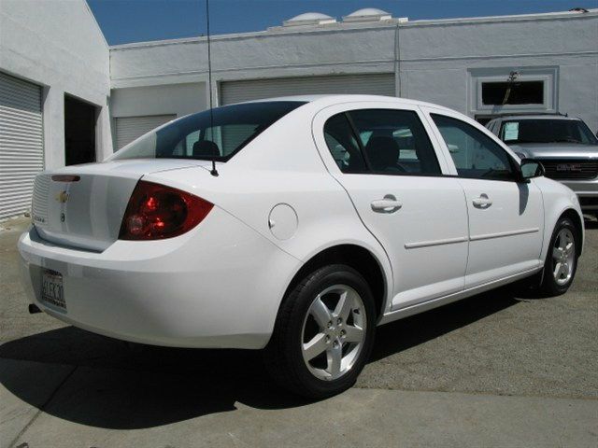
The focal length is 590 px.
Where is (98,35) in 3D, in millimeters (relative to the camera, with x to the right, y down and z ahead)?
(-5407, -5080, 15961)

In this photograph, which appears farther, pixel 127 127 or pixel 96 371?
pixel 127 127

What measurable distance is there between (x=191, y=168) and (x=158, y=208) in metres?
0.28

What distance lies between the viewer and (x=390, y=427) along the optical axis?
2.89 meters

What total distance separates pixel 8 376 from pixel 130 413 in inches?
41.7

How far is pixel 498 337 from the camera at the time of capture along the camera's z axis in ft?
13.8

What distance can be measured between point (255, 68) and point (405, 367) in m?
13.5

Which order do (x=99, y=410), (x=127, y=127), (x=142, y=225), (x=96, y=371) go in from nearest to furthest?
(x=142, y=225) → (x=99, y=410) → (x=96, y=371) → (x=127, y=127)

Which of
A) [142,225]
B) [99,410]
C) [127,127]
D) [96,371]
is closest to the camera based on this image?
[142,225]

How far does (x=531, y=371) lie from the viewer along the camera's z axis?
3.61 meters

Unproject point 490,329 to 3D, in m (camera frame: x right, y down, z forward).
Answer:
(1.42, 0.79, 4.39)

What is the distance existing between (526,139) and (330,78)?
712 centimetres

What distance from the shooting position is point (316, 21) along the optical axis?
16.8m

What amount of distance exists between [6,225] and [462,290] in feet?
30.3

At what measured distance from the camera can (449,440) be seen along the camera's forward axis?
9.07 feet

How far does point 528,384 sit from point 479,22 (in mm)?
13472

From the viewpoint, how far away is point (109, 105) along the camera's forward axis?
658 inches

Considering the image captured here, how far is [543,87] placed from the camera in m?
15.1

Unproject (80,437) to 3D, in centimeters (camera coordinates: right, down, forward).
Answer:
(-104, 102, 282)

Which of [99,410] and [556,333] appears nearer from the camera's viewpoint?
[99,410]

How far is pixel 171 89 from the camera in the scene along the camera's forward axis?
16.7m

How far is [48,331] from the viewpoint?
4.49 meters
